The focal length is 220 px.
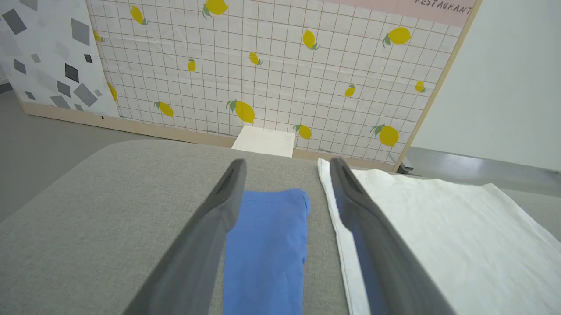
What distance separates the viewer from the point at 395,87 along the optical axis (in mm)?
764

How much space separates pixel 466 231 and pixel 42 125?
1.614 meters

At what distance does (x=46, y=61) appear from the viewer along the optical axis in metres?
0.862

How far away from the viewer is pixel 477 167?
3.640 ft

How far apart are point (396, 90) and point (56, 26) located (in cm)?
129.8

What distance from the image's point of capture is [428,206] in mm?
321

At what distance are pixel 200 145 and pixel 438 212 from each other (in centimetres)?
40.6

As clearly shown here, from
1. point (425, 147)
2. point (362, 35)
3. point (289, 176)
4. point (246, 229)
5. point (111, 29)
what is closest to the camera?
point (246, 229)

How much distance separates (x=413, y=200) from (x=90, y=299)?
403mm

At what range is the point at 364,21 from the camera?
0.671 metres

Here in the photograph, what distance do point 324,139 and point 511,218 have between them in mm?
645

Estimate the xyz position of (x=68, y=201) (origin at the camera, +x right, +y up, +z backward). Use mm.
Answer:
(-262, -66, -260)

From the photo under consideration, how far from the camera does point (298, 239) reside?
0.240m

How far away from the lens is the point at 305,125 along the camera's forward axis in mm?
894

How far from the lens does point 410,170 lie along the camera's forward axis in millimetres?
954

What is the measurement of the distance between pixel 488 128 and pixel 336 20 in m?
0.935

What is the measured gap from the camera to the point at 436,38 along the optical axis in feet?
2.192

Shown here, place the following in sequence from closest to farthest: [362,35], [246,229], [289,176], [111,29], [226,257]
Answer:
1. [226,257]
2. [246,229]
3. [289,176]
4. [362,35]
5. [111,29]

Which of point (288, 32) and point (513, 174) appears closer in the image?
point (288, 32)

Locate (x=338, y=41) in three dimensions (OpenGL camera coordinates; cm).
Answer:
(20.2, 36.1, -71.0)

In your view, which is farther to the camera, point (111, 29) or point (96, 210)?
point (111, 29)

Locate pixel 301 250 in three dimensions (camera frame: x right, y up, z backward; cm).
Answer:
(2.6, -10.9, -22.9)

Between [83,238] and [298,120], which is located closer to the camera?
[83,238]
